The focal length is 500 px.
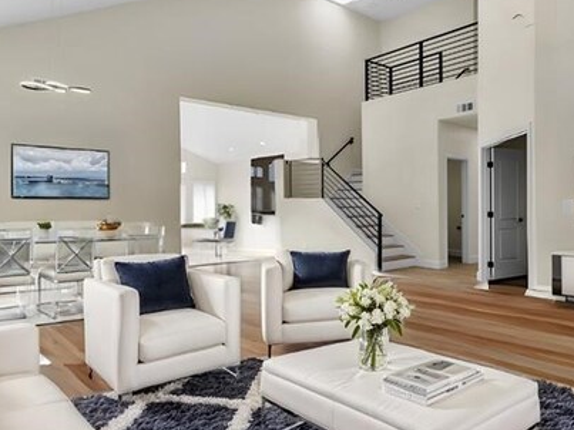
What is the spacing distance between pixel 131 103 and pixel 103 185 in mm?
1445

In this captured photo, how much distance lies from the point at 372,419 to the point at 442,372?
0.39 m

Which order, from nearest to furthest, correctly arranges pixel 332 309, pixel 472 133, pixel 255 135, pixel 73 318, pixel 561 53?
pixel 332 309
pixel 73 318
pixel 561 53
pixel 472 133
pixel 255 135

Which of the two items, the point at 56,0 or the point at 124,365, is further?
the point at 56,0

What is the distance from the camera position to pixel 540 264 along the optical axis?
600 centimetres

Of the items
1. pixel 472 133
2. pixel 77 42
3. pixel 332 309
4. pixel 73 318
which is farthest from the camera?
pixel 472 133

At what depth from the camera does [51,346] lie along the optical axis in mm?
3933

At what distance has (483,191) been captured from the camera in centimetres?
703

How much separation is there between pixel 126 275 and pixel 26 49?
5.43 meters

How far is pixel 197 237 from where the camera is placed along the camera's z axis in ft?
47.5

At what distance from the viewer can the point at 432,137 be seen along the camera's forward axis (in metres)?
8.62

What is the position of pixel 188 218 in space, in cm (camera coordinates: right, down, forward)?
(-300, 10, 1514)

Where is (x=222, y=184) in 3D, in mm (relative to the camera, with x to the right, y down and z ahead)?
(-1914, -918, 14796)

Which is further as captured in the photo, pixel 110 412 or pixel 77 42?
pixel 77 42

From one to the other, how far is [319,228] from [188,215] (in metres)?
6.77

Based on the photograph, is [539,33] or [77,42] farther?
[77,42]

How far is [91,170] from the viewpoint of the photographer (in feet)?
25.3

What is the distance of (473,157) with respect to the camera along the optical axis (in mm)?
9389

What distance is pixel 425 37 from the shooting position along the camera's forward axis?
10.7m

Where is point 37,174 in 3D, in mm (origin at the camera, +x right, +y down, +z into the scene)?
(-3649, -596, 7234)

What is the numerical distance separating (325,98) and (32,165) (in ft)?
19.9

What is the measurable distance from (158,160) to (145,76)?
1.41 meters

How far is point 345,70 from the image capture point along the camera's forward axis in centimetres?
1118
